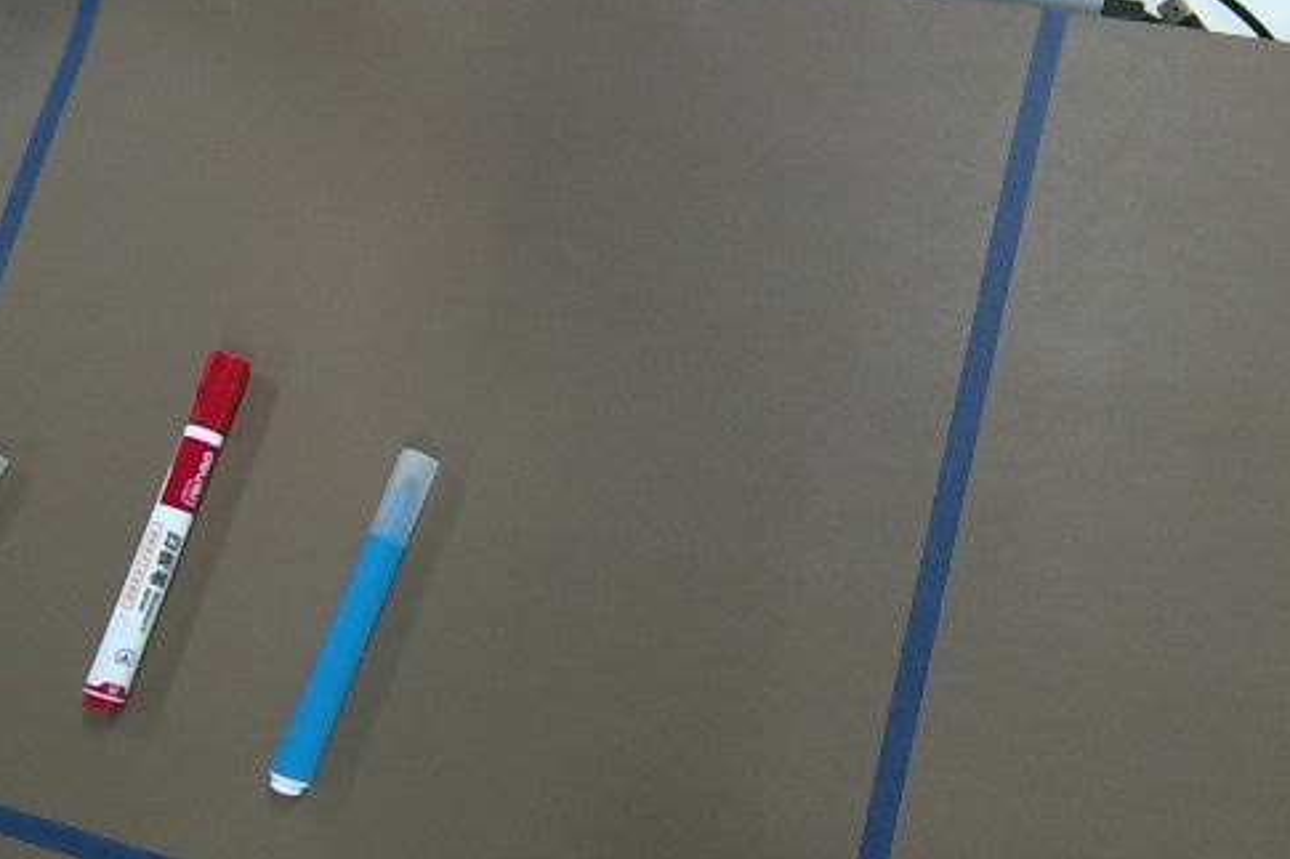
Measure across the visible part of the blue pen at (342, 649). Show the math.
Actual size: about 13.4 cm
Opposite edges: (283, 794), (424, 453)
Size in the image = sqrt((424 - 283)^2 + (794 - 453)^2) = 369 px
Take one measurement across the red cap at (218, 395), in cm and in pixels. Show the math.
Actual size: about 2.9 cm
Opposite edges: (207, 426), (233, 356)
Size in the image = sqrt((233 - 207)^2 + (426 - 356)^2) = 75 px
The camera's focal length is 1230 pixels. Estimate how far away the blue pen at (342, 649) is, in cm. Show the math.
Depth = focal length * actual size / size in the image = 1230 * 13.4 / 369 = 44.7 cm
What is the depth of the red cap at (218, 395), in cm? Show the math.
Depth = focal length * actual size / size in the image = 1230 * 2.9 / 75 = 47.6 cm
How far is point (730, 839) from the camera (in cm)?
42.4
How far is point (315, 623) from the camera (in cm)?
46.4
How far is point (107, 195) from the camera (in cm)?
52.1
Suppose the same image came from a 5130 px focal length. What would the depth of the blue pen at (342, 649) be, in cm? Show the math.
Depth = focal length * actual size / size in the image = 5130 * 13.4 / 369 = 186.3 cm
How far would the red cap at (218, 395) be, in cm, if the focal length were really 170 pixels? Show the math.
Depth = focal length * actual size / size in the image = 170 * 2.9 / 75 = 6.6 cm
